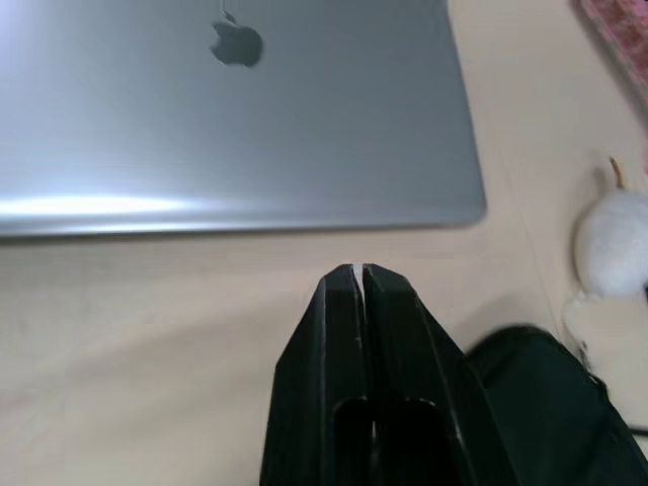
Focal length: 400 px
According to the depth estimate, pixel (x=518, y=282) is 27.6 centimeters from the camera.
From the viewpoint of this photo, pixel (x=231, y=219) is 18.3 centimeters away.
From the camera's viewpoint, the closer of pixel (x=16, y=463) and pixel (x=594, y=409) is pixel (x=16, y=463).
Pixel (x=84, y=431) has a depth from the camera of 15.8 centimeters.
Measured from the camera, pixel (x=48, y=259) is 16.5 centimeters away.
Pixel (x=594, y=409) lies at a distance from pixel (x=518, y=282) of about 8.7 centimeters.
